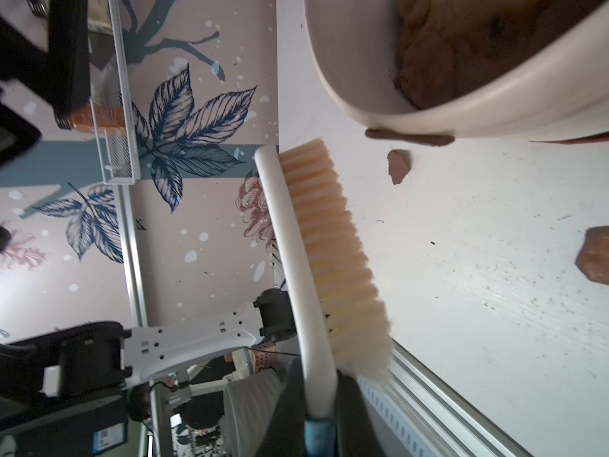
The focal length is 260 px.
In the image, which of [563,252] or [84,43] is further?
[563,252]

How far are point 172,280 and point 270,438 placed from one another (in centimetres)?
76.0

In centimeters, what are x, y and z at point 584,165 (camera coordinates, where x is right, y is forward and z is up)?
(20.4, 17.3, 4.3)

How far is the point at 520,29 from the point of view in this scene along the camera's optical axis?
11.5cm

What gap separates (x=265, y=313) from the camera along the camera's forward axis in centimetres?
48.7

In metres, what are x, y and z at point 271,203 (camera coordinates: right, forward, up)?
(-0.011, 0.092, 0.008)

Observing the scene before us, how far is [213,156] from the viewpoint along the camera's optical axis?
27.44 inches

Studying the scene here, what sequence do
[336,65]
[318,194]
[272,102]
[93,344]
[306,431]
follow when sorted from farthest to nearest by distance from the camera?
[272,102]
[93,344]
[336,65]
[318,194]
[306,431]

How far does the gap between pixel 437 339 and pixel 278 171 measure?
307 mm

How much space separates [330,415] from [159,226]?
722 mm

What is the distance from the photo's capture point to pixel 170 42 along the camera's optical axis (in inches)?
23.55

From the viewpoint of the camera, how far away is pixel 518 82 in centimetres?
6.9

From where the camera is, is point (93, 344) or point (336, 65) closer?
point (336, 65)

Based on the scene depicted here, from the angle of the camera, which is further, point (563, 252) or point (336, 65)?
point (563, 252)

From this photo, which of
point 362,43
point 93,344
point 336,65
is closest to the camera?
point 336,65

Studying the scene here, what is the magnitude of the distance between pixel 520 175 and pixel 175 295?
2.601ft

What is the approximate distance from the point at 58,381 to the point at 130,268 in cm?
36.2

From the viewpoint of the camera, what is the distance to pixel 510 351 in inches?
9.16

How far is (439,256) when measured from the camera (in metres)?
0.290

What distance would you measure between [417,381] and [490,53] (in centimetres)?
35.6

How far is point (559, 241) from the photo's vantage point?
0.191 m

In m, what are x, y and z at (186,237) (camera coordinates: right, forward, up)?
(-0.319, 0.718, -0.022)

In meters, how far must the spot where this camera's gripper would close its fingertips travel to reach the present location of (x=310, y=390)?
0.023

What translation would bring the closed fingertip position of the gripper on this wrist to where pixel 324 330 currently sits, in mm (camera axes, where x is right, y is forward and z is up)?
(0, -17, 21)

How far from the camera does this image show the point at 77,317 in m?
0.648

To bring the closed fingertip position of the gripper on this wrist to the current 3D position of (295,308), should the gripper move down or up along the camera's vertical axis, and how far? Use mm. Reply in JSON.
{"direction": "up", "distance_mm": 26}

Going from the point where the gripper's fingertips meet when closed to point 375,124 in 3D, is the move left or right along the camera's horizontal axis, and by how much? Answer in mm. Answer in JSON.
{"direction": "right", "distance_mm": 28}
